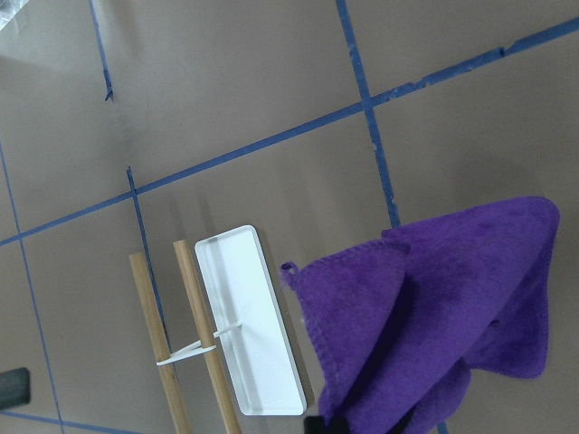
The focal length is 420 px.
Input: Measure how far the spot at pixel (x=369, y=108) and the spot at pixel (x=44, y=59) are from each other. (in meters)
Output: 0.643
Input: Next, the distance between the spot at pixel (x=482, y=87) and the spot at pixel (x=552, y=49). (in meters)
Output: 0.057
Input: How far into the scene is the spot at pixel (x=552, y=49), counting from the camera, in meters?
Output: 0.339
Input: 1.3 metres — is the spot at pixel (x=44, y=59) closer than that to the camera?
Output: yep
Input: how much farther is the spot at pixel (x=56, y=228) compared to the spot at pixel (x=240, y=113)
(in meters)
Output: 0.277
